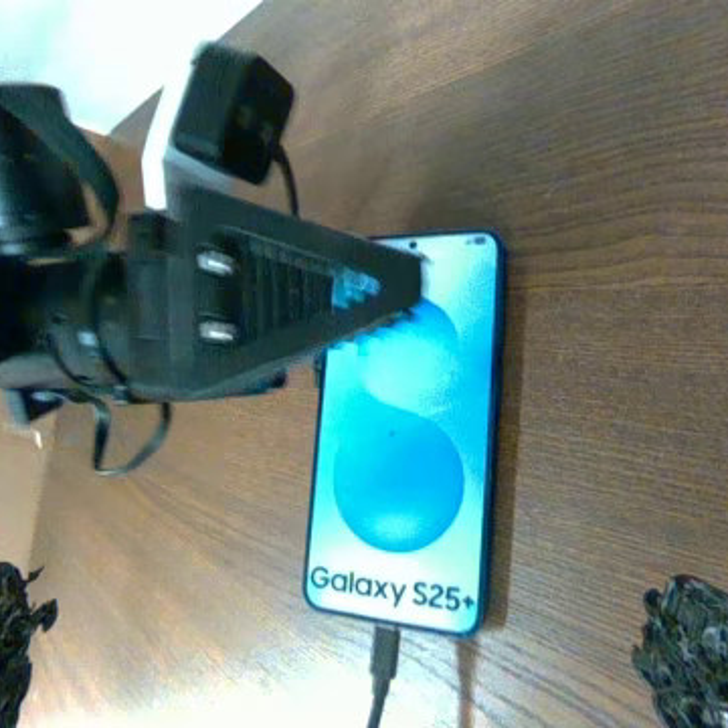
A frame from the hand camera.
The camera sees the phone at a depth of 27 centimeters.
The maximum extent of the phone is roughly 16 centimeters.
